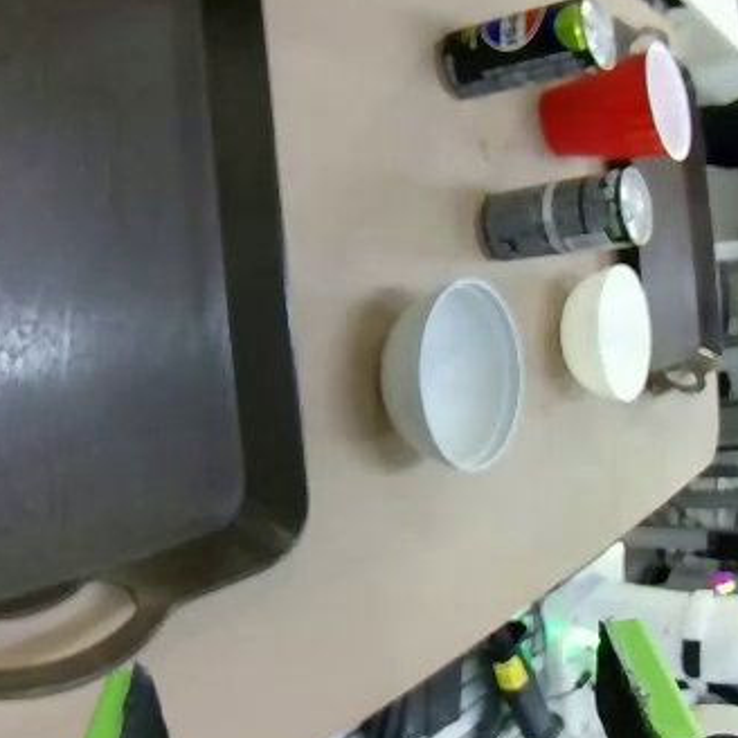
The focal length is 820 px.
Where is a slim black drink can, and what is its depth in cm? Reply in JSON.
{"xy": [554, 41], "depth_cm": 46.4}
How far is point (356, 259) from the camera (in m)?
0.462
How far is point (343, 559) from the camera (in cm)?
45.4
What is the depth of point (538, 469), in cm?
61.1
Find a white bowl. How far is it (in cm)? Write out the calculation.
Position in the image: (453, 349)
Opposite edges: (452, 284), (452, 464)
Apparent span = 464 - 284 = 180 px
Real span ≈ 10.6 cm
Distance from the camera = focal length × real span / apparent span = 820 × 10.6 / 180 = 48.3 cm
